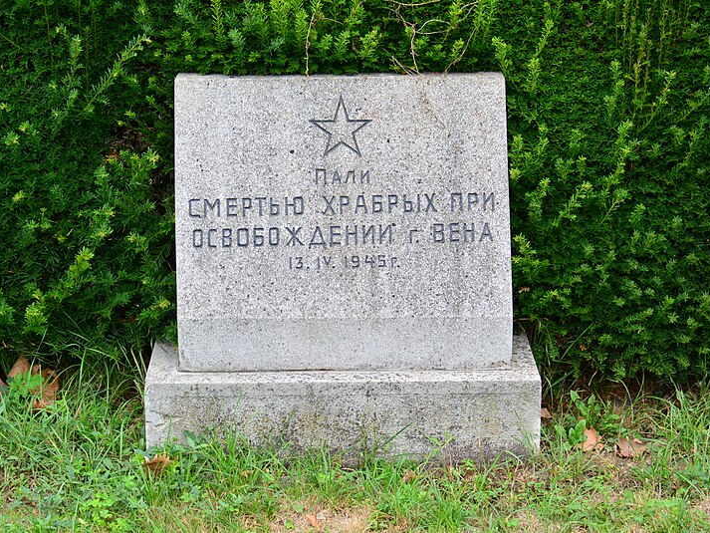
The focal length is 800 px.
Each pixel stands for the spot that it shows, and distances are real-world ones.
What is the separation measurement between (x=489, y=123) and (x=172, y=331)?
1.45 metres

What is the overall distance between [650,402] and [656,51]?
1421mm

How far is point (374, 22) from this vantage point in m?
3.08

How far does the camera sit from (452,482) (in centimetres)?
287

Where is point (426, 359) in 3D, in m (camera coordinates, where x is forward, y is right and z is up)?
(3.01, 0.27, -0.35)

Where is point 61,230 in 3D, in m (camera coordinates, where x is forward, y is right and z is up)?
(3.10, -1.14, 0.14)

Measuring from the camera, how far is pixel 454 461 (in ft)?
9.79

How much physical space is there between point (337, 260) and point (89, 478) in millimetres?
1181

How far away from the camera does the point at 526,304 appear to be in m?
3.18

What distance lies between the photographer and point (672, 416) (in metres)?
3.16

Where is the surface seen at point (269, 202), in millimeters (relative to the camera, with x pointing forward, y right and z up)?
(2992, -321, 239)

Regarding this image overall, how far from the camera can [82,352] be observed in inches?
126

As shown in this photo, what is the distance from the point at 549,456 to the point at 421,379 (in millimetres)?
572

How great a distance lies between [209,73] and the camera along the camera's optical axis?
9.98ft

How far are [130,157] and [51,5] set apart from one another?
2.14 feet

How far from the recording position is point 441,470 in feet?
9.74

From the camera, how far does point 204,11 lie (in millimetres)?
3021

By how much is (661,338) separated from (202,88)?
6.66ft
